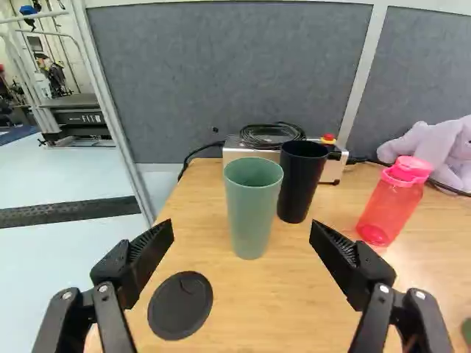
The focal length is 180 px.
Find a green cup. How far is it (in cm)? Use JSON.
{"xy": [252, 178], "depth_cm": 31.0}
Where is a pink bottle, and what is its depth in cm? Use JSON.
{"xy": [398, 193], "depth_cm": 27.7}
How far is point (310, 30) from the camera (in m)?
0.501
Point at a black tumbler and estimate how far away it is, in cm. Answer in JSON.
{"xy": [303, 158], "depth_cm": 29.7}
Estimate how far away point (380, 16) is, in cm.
47.1
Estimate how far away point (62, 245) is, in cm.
114.1
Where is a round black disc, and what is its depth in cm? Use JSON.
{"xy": [180, 304], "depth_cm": 26.0}
